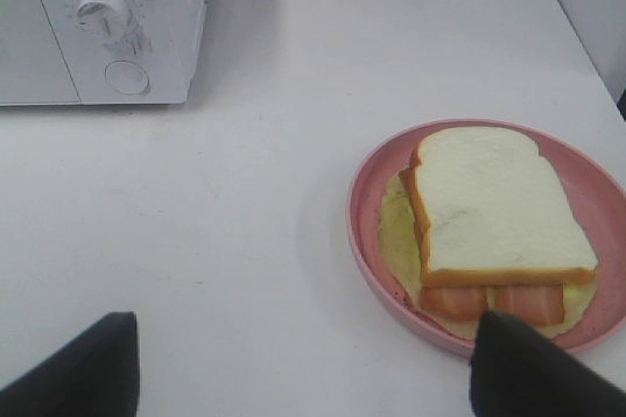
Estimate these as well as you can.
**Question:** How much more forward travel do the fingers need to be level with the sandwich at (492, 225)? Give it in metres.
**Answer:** Around 0.251 m to go.

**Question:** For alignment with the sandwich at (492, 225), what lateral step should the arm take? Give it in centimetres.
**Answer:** It comes to 12.7 cm to the right.

